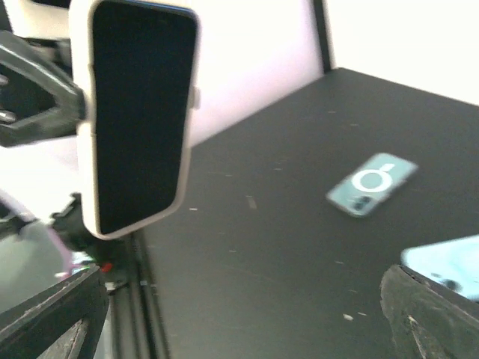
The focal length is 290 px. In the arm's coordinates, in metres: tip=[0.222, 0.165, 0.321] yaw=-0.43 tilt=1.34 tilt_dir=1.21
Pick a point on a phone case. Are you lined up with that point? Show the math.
Phone case: pixel (450, 263)
Where the gripper would land if it went straight down: below the image
Error right in the image ≈ 0.181 m
Error up in the image ≈ 0.164 m
Image right, in the arm's axes = (cos(yaw), sin(yaw)) = (cos(-0.43), sin(-0.43)) = (0.909, -0.417)
Image up, in the arm's axes = (-sin(yaw), cos(yaw)) = (0.417, 0.909)
Move = error right × image right + error up × image up = 0.181 × (0.909, -0.417) + 0.164 × (0.417, 0.909) = (0.233, 0.074) m
New position = tip + move = (0.222, 0.165) + (0.233, 0.074) = (0.455, 0.239) m
Length of the move = √(0.233² + 0.074²) = 0.244 m
Lined up (within 0.02 m)? 0.244 ≥ 0.02, so no
